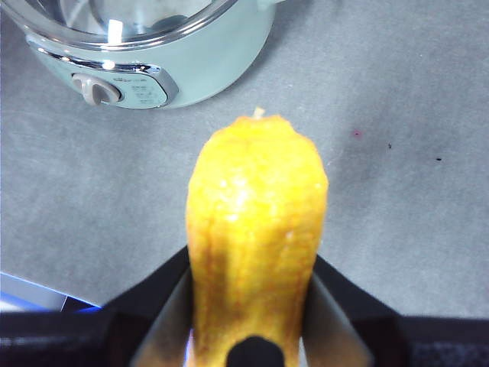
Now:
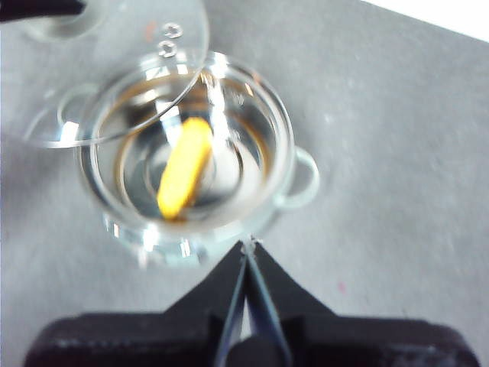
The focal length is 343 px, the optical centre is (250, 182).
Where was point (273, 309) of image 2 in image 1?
on the gripper
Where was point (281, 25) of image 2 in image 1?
out of view
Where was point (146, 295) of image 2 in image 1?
[118, 155]
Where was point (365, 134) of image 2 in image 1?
out of view
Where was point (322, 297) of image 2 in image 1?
[332, 146]
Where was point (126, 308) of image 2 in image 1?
[96, 171]
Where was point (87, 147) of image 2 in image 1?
out of view
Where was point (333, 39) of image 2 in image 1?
out of view
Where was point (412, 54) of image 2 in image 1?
out of view
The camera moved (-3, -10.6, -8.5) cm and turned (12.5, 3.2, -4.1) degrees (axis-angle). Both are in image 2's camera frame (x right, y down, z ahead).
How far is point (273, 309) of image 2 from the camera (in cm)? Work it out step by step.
In image 1: it moves with the camera, so can't triangulate
Depth by eye ≈ 8.3 cm
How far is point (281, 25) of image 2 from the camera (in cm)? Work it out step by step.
In image 1: out of view, so can't triangulate
Depth by eye ≈ 62.6 cm
